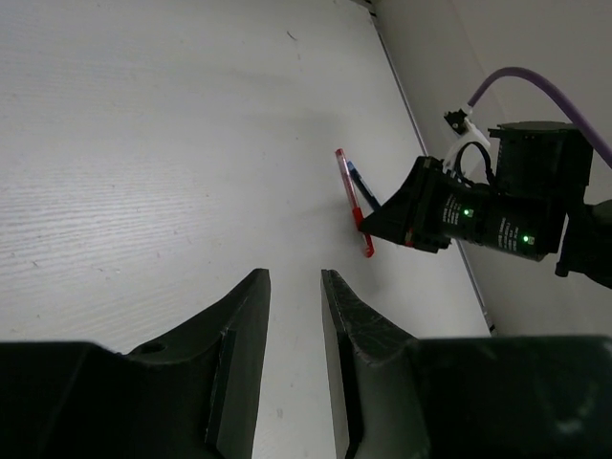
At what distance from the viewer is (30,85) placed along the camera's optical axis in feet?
0.886

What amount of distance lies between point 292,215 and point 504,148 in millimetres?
215

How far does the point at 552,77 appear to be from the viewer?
23.34 inches

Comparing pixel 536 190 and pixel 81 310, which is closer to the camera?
pixel 81 310

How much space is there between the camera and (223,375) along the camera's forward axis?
7.1 cm

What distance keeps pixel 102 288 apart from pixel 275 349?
0.159 metres

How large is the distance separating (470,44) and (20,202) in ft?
2.347

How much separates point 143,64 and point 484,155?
33.1 cm

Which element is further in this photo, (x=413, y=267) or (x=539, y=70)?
(x=539, y=70)

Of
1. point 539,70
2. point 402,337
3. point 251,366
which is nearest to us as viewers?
point 402,337

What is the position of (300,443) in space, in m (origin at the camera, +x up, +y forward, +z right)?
(-0.189, 0.337, -0.007)

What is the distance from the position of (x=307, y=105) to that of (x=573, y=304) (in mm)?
560

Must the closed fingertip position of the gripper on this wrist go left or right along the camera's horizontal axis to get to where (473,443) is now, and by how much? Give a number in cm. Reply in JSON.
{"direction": "right", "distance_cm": 1.9}

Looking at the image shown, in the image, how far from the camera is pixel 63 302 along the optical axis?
0.808ft

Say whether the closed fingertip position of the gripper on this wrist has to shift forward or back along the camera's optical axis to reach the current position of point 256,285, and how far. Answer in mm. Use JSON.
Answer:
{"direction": "back", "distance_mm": 30}

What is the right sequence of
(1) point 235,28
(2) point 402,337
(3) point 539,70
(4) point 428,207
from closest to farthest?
(2) point 402,337, (4) point 428,207, (1) point 235,28, (3) point 539,70

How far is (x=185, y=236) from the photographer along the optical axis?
0.320 meters

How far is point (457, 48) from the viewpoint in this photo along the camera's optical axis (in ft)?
2.240

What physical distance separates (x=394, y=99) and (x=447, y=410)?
0.703 metres

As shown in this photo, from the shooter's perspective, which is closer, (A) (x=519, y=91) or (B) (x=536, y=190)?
(B) (x=536, y=190)

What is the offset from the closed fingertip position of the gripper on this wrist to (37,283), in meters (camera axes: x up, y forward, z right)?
(-0.015, 0.090, -0.170)

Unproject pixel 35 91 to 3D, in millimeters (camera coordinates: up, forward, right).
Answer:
(105, 271, -200)

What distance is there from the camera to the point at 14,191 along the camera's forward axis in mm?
245

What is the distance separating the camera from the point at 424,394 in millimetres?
32

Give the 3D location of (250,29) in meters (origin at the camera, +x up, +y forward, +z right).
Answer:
(0.251, 0.453, -0.072)

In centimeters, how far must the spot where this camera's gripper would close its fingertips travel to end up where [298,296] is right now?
24.1

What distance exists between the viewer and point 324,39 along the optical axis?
0.565 m
